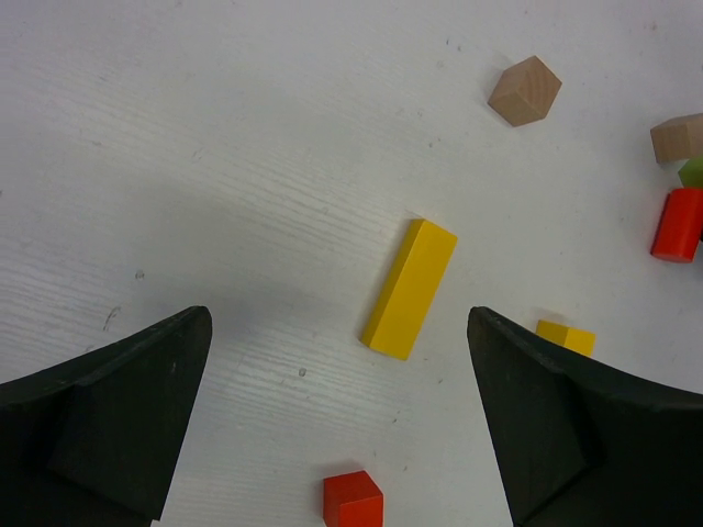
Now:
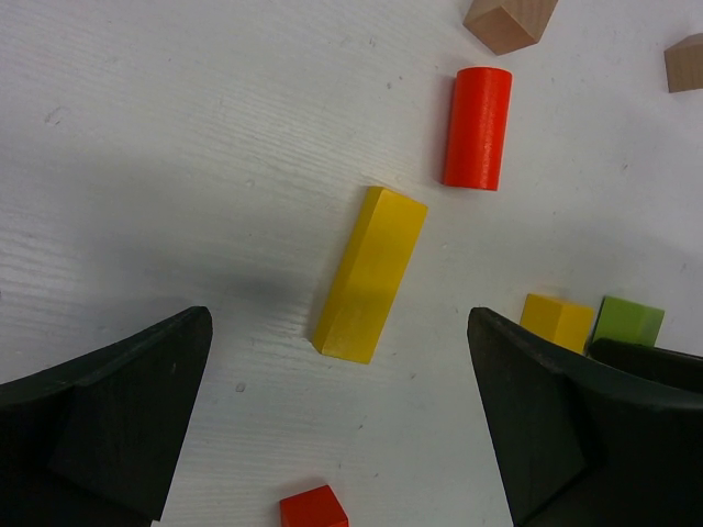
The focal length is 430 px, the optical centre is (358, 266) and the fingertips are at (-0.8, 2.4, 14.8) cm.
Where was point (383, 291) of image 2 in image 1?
[420, 302]
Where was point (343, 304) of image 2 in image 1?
[387, 310]
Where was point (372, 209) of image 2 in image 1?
[414, 236]
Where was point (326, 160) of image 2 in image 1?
[381, 197]
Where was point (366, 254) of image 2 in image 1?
[408, 270]
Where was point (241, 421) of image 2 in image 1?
[299, 401]
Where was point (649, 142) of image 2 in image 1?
[641, 201]
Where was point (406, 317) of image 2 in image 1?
[437, 328]
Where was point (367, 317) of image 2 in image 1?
[406, 323]
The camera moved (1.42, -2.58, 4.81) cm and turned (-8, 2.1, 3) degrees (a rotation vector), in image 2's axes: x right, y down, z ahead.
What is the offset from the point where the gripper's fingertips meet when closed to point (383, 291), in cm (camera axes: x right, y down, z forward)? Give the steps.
In image 1: (420, 302)
Lens distortion: small
Corrected for the turn = (420, 302) rotated by (8, -2.1, -3) degrees = (404, 239)
Disparity in y = 239 - 291 = -52 px
Pixels from centre = 239 - 266 = -27 px
Depth = (focal length * move down - pixels from centre * move ahead) / disparity = (430 * (-2.58) - (-27) * 4.81) / (-52) = (-1109.4 - (-129.87)) / (-52) = -979.53 / (-52) = 18.8 cm
Right of the camera = (x - centre x) * depth / focal length = (383 - 358) * 18.8 / 430 = 1.1 cm
Down from the camera = (y - centre y) * depth / focal length = (291 - 266) * 18.8 / 430 = 1.1 cm
From the fingertips = (right, down, depth) - fingertips = (1.1, 1.1, 18.8) - (-0.8, 2.4, 14.8) = (1.9, -1.3, 4.0) cm
Between the fingers? no
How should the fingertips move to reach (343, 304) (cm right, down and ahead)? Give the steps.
In image 1: (387, 310)
Lens distortion: small
Corrected for the turn = (387, 310) rotated by (8, -2.1, -3) degrees = (372, 249)
Disparity in y = 249 - 304 = -55 px
Pixels from centre = 249 - 266 = -17 px
Depth = (focal length * move down - pixels from centre * move ahead) / disparity = (430 * (-2.58) - (-17) * 4.81) / (-55) = (-1109.4 - (-81.77)) / (-55) = -1027.63 / (-55) = 18.7 cm
Right of the camera = (x - centre x) * depth / focal length = (343 - 358) * 18.7 / 430 = -0.7 cm
Down from the camera = (y - centre y) * depth / focal length = (304 - 266) * 18.7 / 430 = 1.7 cm
From the fingertips = (right, down, depth) - fingertips = (-0.7, 1.7, 18.7) - (-0.8, 2.4, 14.8) = (0.1, -0.7, 3.9) cm
Between the fingers? no
